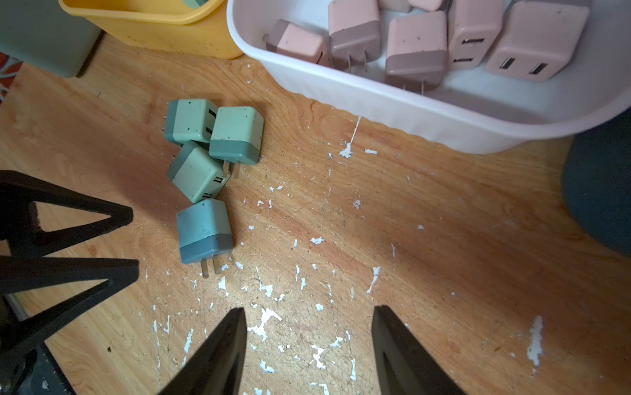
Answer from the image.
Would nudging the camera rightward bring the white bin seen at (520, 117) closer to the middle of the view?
yes

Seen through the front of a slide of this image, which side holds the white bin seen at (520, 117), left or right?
right

